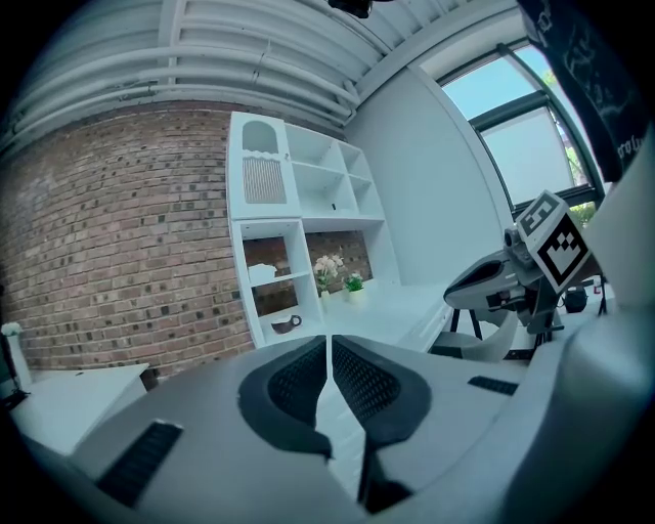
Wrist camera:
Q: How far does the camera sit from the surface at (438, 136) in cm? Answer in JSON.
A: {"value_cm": 83.3}
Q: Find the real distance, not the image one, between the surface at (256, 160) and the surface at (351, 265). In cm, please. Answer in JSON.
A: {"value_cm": 98.6}
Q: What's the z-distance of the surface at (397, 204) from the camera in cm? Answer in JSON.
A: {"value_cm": 105.5}
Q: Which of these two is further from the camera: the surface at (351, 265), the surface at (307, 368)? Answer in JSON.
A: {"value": "surface at (351, 265)"}
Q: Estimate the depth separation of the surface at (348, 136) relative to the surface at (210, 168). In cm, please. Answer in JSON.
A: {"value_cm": 69.8}
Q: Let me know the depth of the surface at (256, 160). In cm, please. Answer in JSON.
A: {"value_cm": 59.3}
